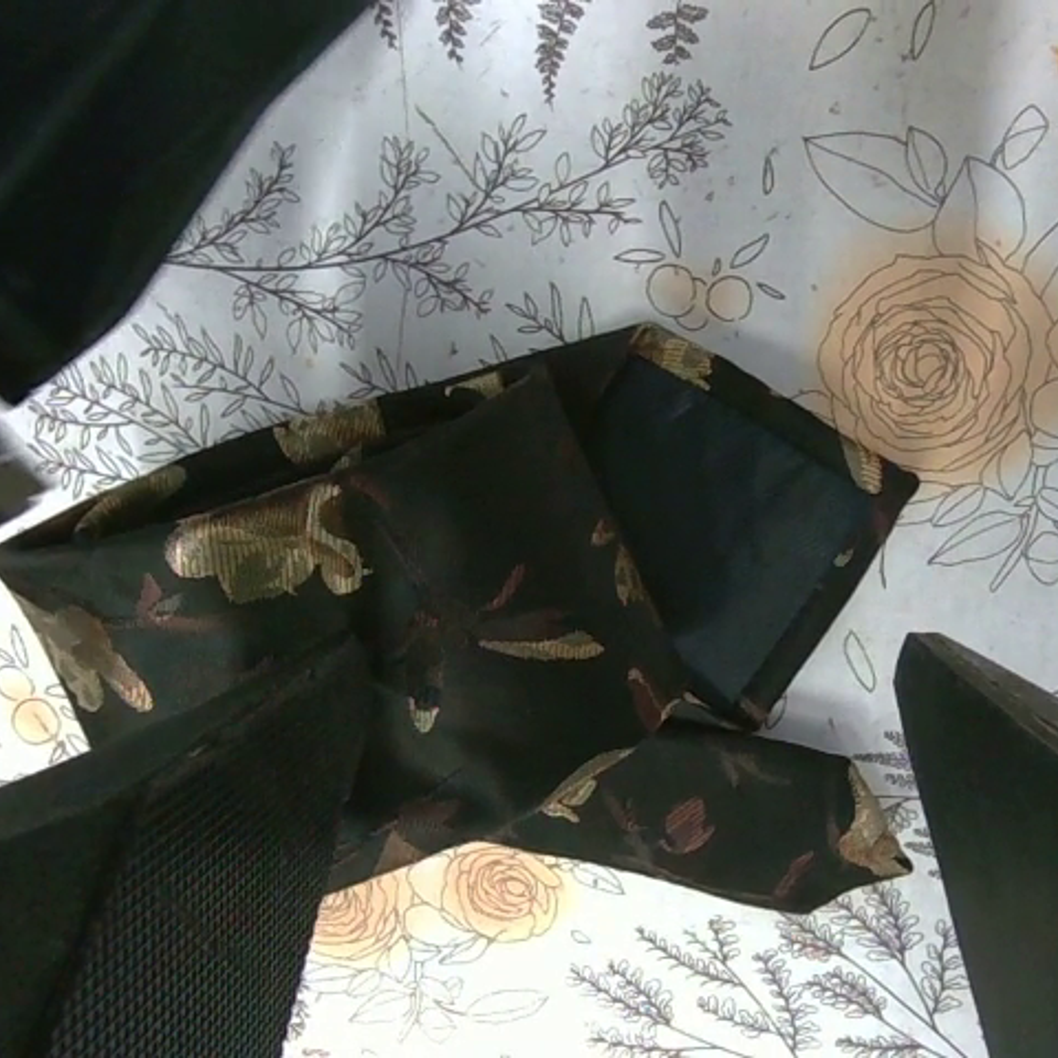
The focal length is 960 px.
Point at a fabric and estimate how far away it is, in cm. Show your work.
Position in the image: (576, 523)
Endpoints: (24, 610), (829, 619)
Span in pixels = √((829 − 24)² + (619 − 610)²) = 805 px
True span ≈ 13.5 cm
Distance from the camera = focal length × true span / span in pixels = 960 × 13.5 / 805 = 16.1 cm
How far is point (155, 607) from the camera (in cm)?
13.7
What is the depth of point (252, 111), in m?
0.140
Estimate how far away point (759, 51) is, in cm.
16.1
